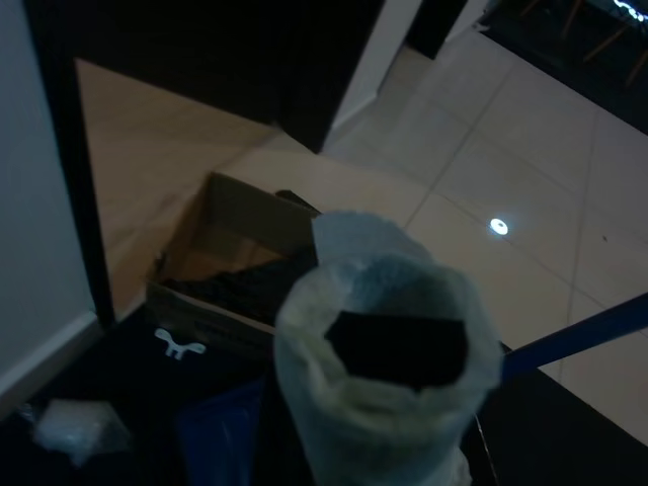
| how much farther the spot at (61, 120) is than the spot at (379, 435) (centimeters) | 23 |
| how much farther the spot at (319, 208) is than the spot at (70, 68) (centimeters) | 72 |
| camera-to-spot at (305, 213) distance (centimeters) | 77 |
